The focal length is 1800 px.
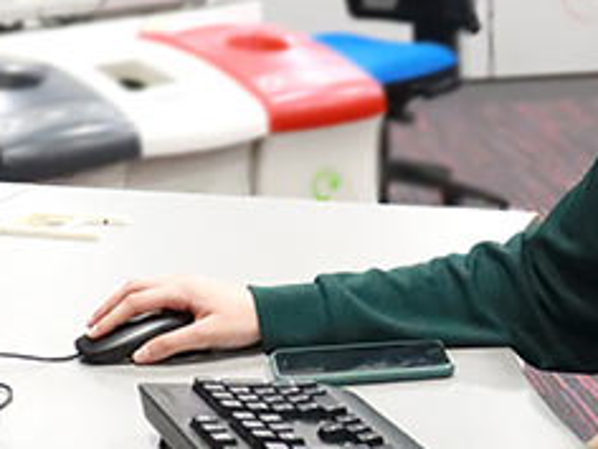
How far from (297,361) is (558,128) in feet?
14.4

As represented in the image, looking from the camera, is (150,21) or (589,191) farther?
(150,21)

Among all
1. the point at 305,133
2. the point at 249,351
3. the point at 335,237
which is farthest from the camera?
the point at 305,133

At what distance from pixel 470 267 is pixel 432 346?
11cm

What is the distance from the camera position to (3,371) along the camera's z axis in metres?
1.59

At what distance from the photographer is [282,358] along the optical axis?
1.56 metres

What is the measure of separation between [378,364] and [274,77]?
1.91 m

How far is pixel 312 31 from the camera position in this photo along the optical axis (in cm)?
642

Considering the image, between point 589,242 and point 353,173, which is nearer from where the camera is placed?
point 589,242

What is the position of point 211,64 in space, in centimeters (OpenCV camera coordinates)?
(-17, -30, 344)

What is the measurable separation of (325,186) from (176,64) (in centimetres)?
37

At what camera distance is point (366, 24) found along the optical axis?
640cm

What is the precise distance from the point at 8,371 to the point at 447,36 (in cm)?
314

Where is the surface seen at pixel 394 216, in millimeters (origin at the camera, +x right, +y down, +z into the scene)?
(107, -9, 2036)

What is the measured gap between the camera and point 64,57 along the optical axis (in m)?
3.43

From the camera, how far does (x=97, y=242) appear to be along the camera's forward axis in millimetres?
1989

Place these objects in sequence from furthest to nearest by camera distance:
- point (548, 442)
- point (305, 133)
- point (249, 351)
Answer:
point (305, 133) > point (249, 351) > point (548, 442)

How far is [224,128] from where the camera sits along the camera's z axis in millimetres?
3219

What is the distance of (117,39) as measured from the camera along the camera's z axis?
140 inches

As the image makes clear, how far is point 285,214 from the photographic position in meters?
2.07

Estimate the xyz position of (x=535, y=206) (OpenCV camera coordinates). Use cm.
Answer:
(63, -5, 474)

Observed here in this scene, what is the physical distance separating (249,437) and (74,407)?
0.24 meters
